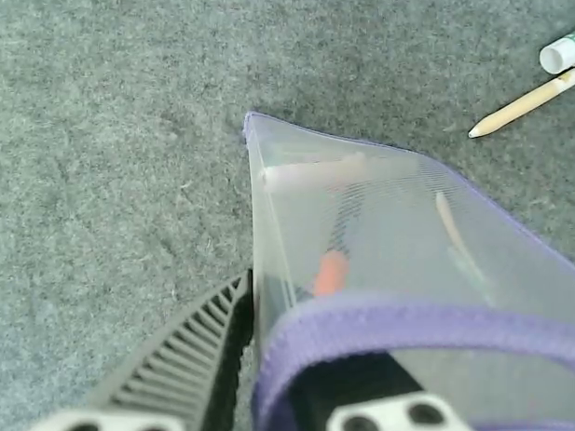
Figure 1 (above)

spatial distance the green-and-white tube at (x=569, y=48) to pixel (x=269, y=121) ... 20.5 cm
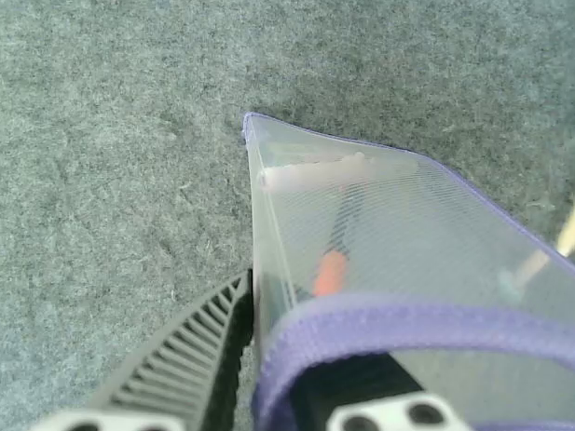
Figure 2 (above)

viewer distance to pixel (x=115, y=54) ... 26.6 cm
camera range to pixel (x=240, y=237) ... 27.6 cm
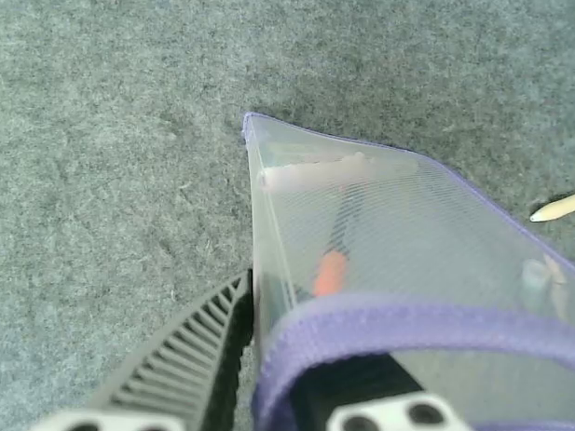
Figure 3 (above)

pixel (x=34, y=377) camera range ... 26.4 cm
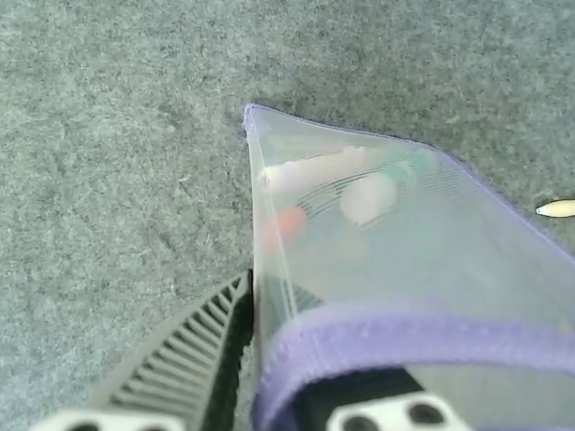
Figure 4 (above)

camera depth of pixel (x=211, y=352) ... 9.6 cm
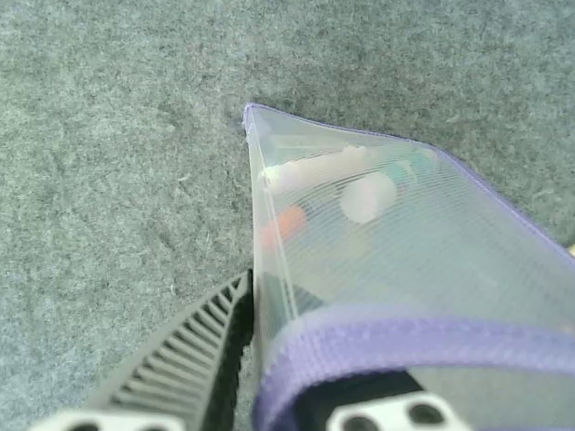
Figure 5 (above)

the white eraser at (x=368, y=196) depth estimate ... 23.9 cm
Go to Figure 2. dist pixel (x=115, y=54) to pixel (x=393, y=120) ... 18.5 cm
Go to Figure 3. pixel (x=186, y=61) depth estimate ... 27.0 cm
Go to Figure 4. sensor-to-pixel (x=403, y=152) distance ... 26.8 cm
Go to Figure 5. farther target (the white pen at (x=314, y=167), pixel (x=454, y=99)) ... pixel (x=454, y=99)
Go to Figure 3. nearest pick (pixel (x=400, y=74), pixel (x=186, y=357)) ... pixel (x=186, y=357)
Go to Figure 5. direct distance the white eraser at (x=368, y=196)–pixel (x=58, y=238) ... 19.1 cm
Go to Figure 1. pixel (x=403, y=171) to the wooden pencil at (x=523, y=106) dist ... 10.0 cm
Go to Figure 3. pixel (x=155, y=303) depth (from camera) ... 27.1 cm
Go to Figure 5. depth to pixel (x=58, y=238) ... 26.1 cm
